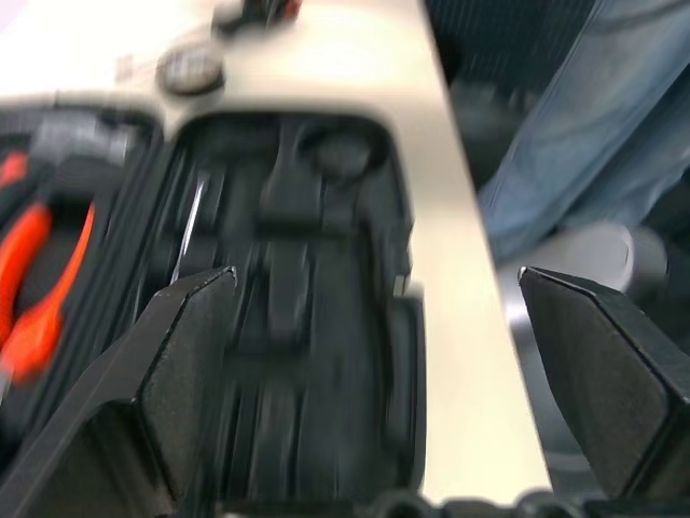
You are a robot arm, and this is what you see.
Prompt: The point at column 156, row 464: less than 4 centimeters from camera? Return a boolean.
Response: false

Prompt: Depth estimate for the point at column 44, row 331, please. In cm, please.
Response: approx. 18.9 centimeters

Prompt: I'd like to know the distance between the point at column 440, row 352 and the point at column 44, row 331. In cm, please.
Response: approx. 18.4 centimeters

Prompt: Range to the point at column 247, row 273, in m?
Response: approx. 0.216 meters

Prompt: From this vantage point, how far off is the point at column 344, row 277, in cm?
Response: approx. 23.2 centimeters

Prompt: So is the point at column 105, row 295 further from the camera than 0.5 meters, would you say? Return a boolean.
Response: false

